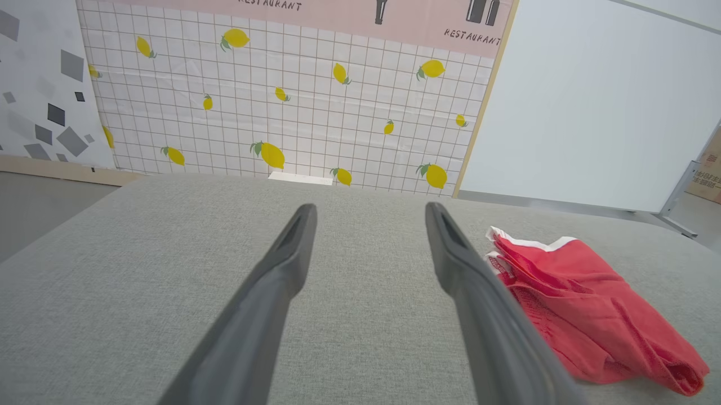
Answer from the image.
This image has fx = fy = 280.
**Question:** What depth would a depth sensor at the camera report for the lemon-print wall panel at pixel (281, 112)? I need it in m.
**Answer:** 0.883 meters

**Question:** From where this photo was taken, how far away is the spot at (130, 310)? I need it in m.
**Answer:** 0.219 meters

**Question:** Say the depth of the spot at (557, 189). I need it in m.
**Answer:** 1.198 meters

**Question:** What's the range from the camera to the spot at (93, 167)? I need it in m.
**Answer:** 0.967 meters

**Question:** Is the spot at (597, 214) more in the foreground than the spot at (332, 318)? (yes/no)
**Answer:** no

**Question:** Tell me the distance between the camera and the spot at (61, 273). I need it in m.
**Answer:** 0.246 meters

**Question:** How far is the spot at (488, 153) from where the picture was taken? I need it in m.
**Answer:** 1.118 meters

